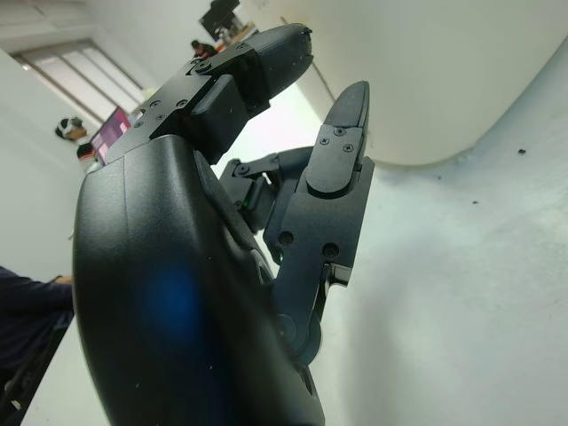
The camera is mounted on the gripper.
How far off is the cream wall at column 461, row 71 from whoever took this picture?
About 14.0 centimeters from the camera.
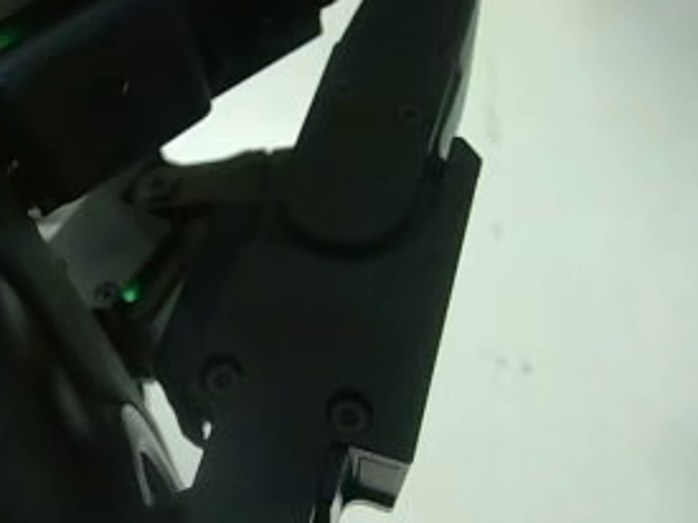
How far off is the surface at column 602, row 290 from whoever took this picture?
About 19.9 centimeters from the camera.
